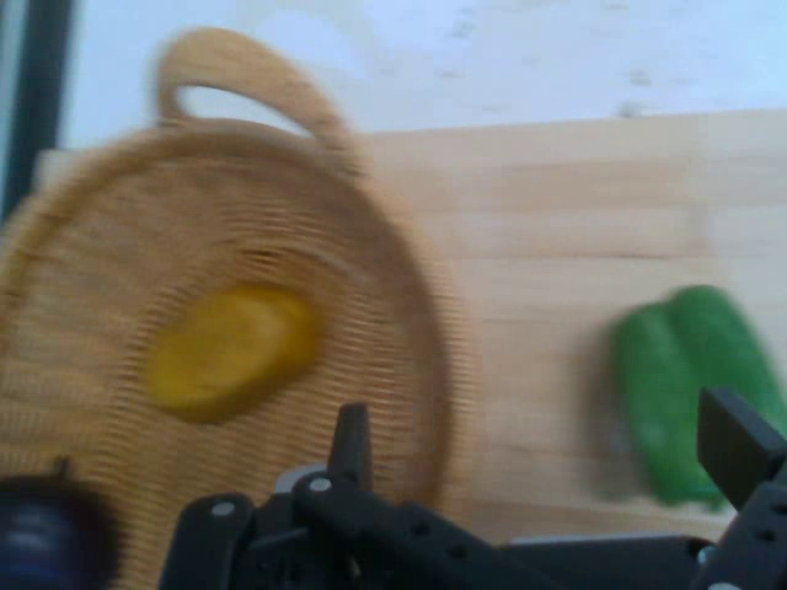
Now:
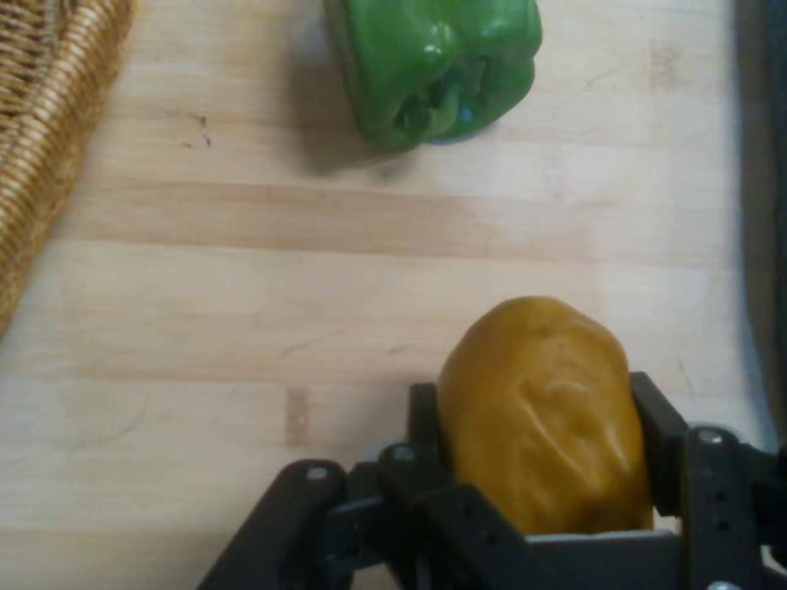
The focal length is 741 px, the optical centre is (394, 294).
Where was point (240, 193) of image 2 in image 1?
[557, 516]
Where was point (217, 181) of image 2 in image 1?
[539, 504]
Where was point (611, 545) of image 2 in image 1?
on the gripper
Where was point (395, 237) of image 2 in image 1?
hidden
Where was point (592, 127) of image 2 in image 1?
out of view
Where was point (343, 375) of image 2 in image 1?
out of view
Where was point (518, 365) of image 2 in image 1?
out of view
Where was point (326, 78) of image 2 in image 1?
[622, 415]
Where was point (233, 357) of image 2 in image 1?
out of view
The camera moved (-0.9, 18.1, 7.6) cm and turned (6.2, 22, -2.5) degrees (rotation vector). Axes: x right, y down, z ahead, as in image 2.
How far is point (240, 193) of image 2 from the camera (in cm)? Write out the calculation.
Same point in image 1: (557, 516)
Lens distortion: small
Corrected for the turn = (557, 516) rotated by (-6.2, -22, 2.5) degrees = (257, 606)
Parallax in y = 606 - 193 = 413 px
Pixels from centre = 606 - 294 = 312 px
Depth = (focal length * move down - pixels from centre * move ahead) / parallax = (741 * 18.1 - 312 * 7.6) / 413 = (13412.1 - 2371.2) / 413 = 11040.9 / 413 = 26.7 cm
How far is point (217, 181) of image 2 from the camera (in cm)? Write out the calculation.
Same point in image 1: (539, 504)
Lens distortion: small
Corrected for the turn = (539, 504) rotated by (-6.2, -22, 2.5) degrees = (239, 595)
Parallax in y = 595 - 181 = 414 px
Pixels from centre = 595 - 294 = 301 px
Depth = (focal length * move down - pixels from centre * move ahead) / parallax = (741 * 18.1 - 301 * 7.6) / 414 = (13412.1 - 2287.6) / 414 = 11124.5 / 414 = 26.9 cm
